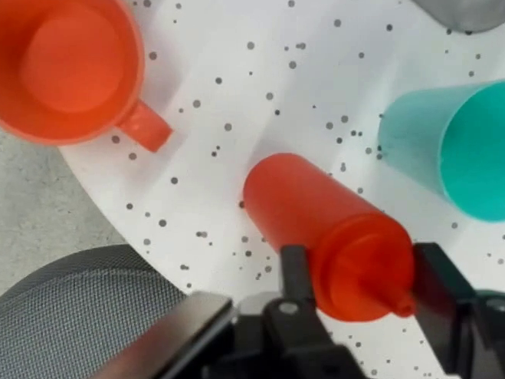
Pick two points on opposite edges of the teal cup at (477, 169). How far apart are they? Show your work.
Physical size ≈ 4.6 cm
Opposite edges: (467, 84), (484, 221)
Size in the image = sqrt((484 - 467)^2 + (221 - 84)^2) = 138 px
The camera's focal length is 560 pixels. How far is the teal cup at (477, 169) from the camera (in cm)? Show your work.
Distance = focal length * physical size / size in the image = 560 * 4.6 / 138 = 18.7 cm
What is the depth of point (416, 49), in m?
0.24
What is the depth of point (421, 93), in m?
0.23
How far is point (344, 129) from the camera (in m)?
0.24
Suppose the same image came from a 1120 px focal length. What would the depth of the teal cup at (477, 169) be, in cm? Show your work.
Distance = focal length * physical size / size in the image = 1120 * 4.6 / 138 = 37.3 cm
